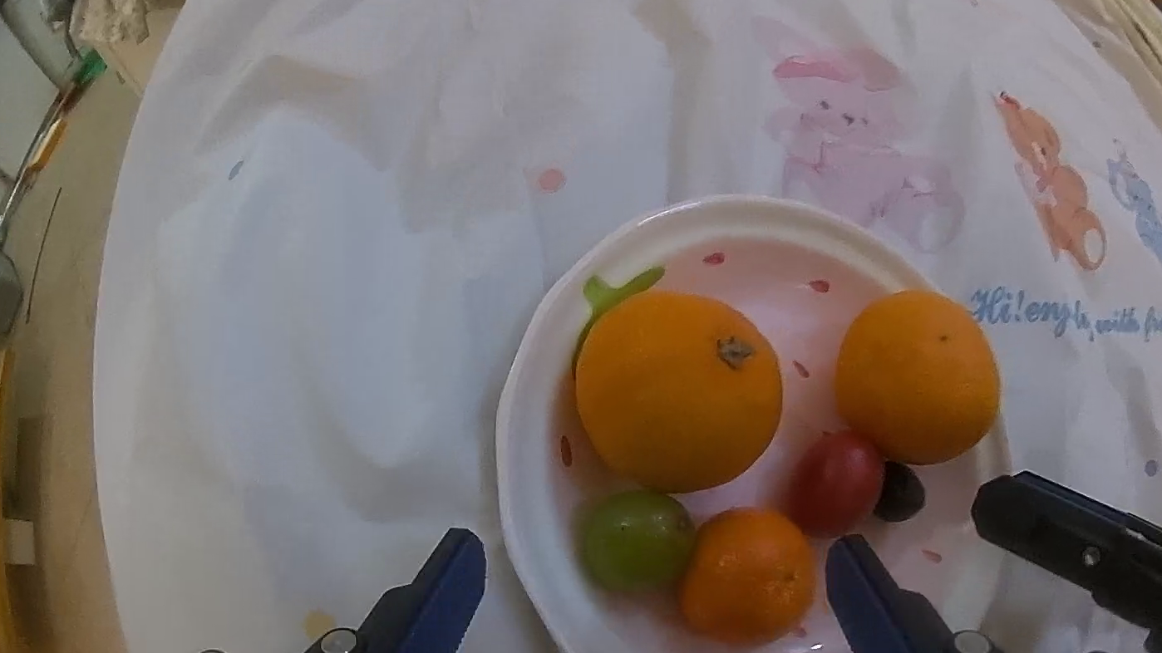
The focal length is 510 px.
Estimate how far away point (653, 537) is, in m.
0.139
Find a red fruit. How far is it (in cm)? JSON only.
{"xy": [838, 475], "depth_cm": 16.0}
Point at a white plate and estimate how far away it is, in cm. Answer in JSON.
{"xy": [791, 266], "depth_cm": 19.4}
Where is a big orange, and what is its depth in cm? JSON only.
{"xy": [676, 375], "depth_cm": 13.0}
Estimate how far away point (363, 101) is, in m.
0.163
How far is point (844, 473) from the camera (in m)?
0.160
